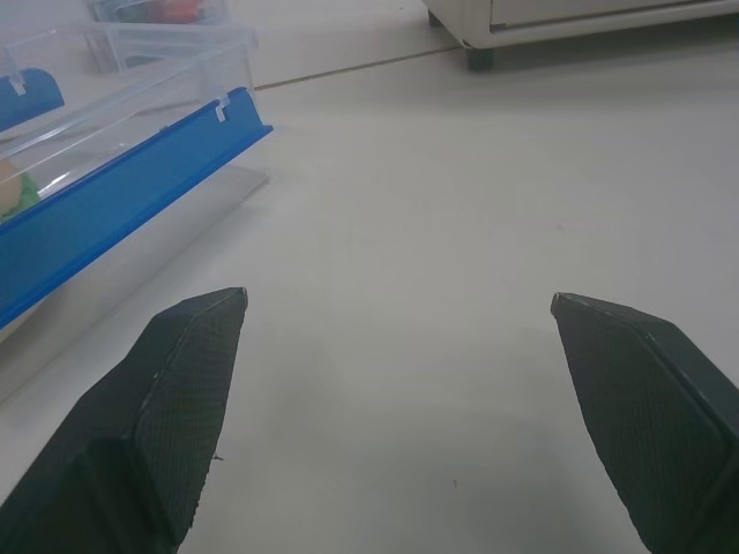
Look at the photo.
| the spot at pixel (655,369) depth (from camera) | 6.7 cm |
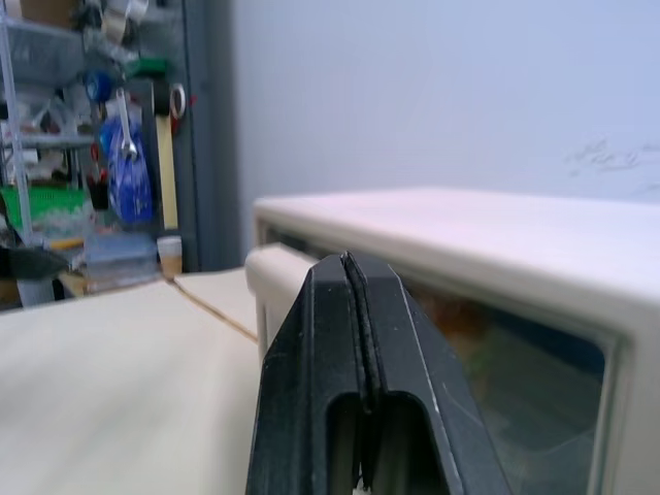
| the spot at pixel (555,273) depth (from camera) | 12.5 cm |
